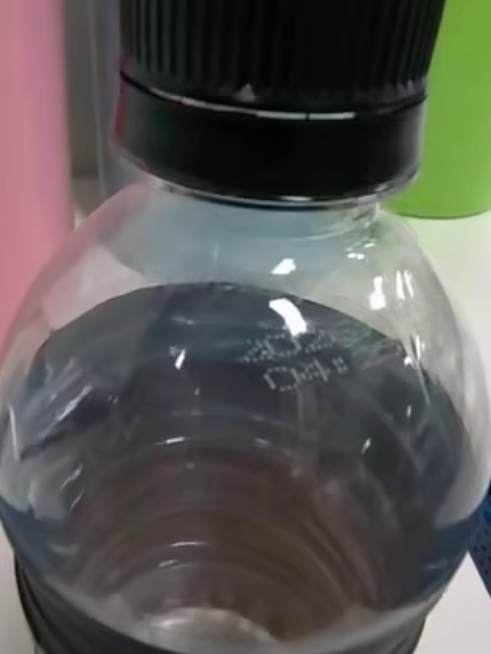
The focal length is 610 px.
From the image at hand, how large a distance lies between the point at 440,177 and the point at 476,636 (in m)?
0.29

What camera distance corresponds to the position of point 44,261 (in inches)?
10.55

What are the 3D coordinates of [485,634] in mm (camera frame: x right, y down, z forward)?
(71, 90, 186)

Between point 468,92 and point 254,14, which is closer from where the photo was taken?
point 254,14

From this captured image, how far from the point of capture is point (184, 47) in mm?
75

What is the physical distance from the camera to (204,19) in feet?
0.24

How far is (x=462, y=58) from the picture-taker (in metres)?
0.35

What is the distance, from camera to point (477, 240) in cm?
39.9

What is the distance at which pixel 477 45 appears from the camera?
0.35m

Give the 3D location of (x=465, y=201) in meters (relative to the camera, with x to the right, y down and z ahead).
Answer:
(0.148, -0.085, 0.413)

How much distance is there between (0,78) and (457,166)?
0.29 metres

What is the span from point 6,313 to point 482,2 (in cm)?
30.0

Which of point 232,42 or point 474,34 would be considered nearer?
point 232,42

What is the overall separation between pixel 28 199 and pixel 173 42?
188mm

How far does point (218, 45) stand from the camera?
73 millimetres

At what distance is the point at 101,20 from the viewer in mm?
279
